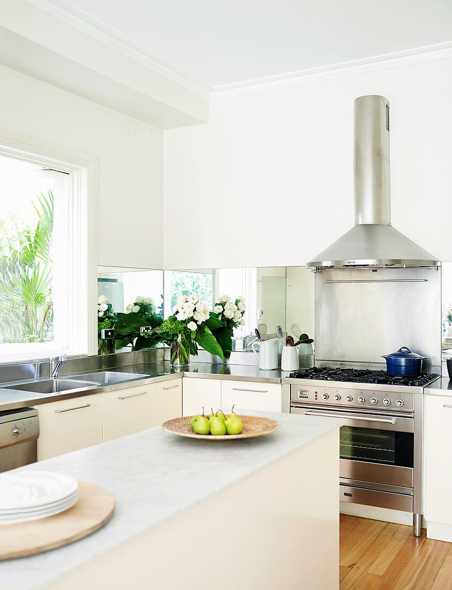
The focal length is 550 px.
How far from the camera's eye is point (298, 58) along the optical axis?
365 centimetres

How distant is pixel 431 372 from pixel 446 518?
0.91 meters

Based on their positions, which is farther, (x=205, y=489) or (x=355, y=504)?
(x=355, y=504)

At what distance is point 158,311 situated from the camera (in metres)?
4.45

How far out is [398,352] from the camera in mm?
3484

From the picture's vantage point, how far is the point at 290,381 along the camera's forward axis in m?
3.45

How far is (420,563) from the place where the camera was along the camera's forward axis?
278cm

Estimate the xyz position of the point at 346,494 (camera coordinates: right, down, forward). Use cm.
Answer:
(72, 119, 330)

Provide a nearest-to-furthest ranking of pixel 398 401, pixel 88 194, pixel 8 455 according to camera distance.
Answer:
1. pixel 8 455
2. pixel 398 401
3. pixel 88 194

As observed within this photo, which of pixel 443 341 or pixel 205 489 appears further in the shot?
pixel 443 341

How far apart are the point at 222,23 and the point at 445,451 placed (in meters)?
2.72

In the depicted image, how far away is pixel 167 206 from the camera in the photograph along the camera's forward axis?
14.8 feet

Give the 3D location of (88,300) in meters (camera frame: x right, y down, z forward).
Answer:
(-0.93, 0.03, 3.72)

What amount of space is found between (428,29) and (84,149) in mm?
2277

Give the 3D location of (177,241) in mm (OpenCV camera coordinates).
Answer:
(-398, -439, 4484)

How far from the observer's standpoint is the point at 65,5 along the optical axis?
2.95m

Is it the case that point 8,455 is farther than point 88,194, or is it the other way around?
point 88,194

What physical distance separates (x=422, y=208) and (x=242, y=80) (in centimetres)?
161

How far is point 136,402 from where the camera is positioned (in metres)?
3.36

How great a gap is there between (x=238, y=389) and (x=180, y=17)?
2266 millimetres

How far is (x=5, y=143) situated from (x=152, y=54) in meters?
1.14

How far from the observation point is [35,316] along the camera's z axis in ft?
11.6

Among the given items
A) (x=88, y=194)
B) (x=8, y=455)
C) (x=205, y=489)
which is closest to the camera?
(x=205, y=489)
